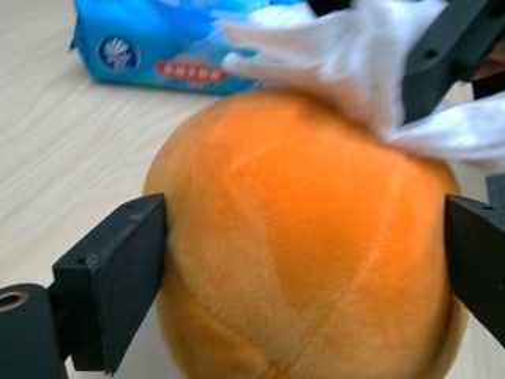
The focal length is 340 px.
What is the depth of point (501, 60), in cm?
16.8
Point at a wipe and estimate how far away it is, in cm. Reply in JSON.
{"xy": [333, 56], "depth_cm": 9.5}
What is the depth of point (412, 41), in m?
0.089
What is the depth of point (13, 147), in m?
0.242
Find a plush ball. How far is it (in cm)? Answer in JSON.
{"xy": [306, 296], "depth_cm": 7.2}
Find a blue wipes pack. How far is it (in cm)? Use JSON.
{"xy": [149, 43], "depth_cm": 27.6}
